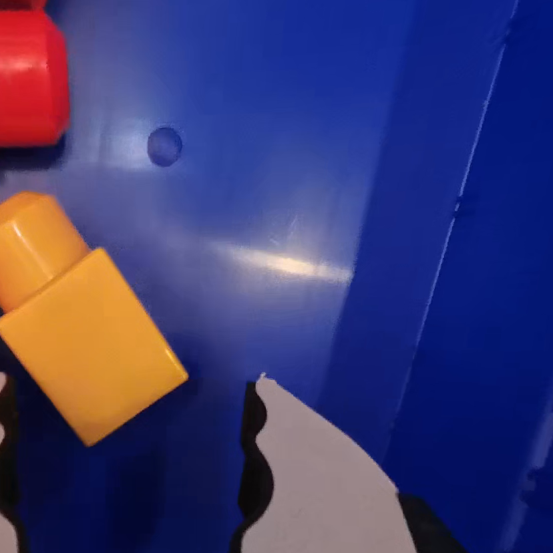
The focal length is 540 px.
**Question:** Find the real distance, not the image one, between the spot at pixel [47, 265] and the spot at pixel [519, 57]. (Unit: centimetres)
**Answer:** 14.2 cm

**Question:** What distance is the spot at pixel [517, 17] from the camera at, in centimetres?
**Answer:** 19.4 cm

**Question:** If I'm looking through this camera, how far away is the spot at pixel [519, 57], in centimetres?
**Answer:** 18.9 cm

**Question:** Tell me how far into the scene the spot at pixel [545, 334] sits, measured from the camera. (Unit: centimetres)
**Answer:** 15.5 cm

